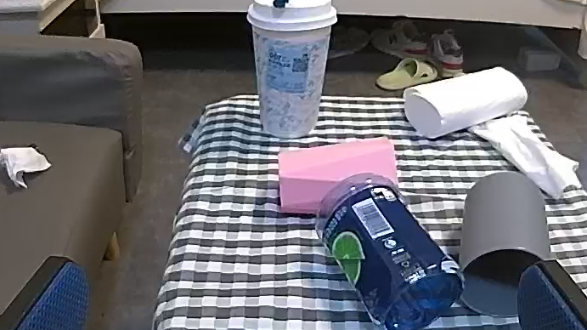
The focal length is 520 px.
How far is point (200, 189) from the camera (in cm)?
47.4
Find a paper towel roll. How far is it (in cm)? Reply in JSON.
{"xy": [450, 105], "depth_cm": 55.8}
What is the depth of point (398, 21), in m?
2.017
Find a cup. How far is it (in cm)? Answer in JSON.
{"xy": [290, 25], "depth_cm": 48.5}
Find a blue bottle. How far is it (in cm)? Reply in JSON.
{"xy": [403, 277], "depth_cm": 31.2}
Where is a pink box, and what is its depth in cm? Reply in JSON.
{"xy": [309, 174], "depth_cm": 42.5}
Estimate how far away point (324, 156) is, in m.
0.435
